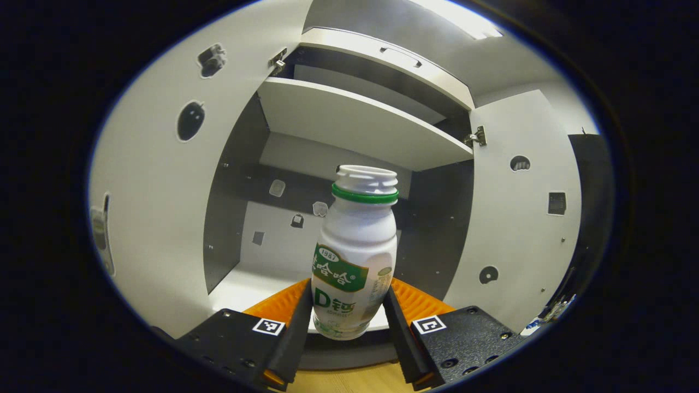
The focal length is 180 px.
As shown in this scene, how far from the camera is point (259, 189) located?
0.448m

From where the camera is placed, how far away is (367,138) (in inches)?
15.88

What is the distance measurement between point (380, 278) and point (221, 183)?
0.896 ft

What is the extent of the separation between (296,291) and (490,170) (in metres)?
0.389

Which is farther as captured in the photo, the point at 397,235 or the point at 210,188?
the point at 397,235

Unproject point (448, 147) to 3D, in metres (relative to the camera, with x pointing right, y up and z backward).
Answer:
(0.225, 0.133, -0.328)

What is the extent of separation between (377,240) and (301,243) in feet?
1.439

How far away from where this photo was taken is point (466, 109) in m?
0.325

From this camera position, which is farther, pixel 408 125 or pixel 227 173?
pixel 408 125

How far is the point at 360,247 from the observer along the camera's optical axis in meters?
0.086

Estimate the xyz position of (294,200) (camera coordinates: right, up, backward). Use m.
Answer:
(-0.149, -0.004, -0.476)

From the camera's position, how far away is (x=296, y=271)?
0.474 m

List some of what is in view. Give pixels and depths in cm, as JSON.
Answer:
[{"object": "cabinet", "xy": [360, 123], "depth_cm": 33.4}, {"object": "bottle", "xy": [355, 256], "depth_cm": 8.5}]

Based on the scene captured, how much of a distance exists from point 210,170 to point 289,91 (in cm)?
20.6

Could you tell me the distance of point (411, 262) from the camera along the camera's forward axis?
45.9cm

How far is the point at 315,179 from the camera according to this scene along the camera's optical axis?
49.1 cm

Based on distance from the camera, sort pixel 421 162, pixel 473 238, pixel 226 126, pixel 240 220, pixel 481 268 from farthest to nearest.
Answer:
1. pixel 421 162
2. pixel 240 220
3. pixel 473 238
4. pixel 481 268
5. pixel 226 126

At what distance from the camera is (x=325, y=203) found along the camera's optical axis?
0.499 metres
